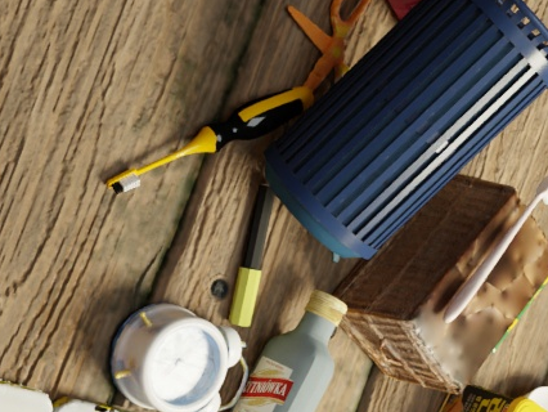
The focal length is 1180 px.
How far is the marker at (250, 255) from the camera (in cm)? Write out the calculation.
Opposite edges: (269, 187), (236, 327)
Actual span across the view ≈ 12.5 cm
Apparent span = √((269 − 236)² + (327 − 187)²) = 144 px
Depth = focal length × actual span / apparent span = 1180 × 12.5 / 144 = 102.4 cm
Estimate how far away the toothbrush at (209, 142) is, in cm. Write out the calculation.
Opposite edges: (105, 182), (313, 95)
Actual span across the view ≈ 18.7 cm
Apparent span = √((313 − 105)² + (182 − 95)²) = 225 px
Depth = focal length × actual span / apparent span = 1180 × 18.7 / 225 = 98.1 cm
